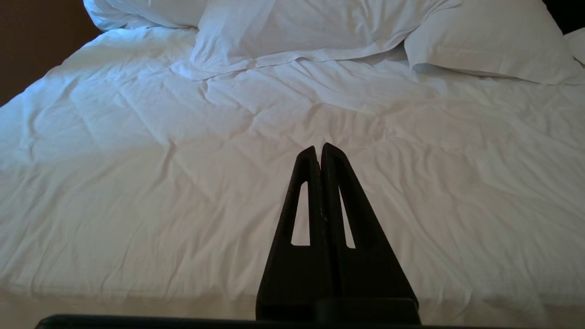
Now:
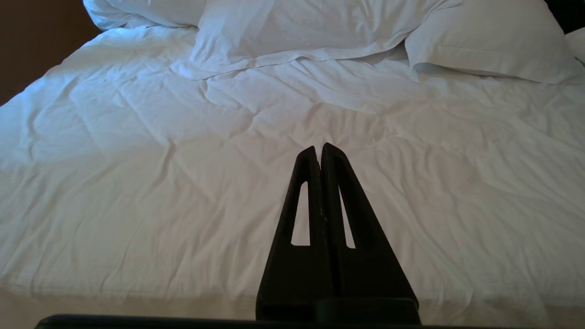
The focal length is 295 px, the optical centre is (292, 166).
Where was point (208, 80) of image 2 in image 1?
[208, 81]
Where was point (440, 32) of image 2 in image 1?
[440, 33]
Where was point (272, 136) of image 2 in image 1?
[272, 137]
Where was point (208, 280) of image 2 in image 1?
[208, 280]
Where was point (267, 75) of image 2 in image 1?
[267, 75]
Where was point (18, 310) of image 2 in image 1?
[19, 310]
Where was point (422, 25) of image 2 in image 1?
[421, 26]
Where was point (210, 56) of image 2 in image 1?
[210, 57]
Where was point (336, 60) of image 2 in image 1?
[336, 61]
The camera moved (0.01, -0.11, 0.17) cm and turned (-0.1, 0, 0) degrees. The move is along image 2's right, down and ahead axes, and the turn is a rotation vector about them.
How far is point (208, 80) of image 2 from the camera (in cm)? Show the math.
In image 1: (208, 81)
Lens distortion: small
Without the rotation = (208, 81) rotated by (0.1, 0, 0) degrees = (208, 80)
Shift in x = 208 - 208 = 0 px, too small to triangulate
Depth by eye ≈ 81.5 cm
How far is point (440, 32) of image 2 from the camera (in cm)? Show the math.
In image 1: (440, 33)
Lens distortion: small
Without the rotation = (440, 33) rotated by (0.1, 0, 0) degrees = (440, 32)
Shift in x = 440 - 440 = 0 px, too small to triangulate
Depth by eye ≈ 74.0 cm
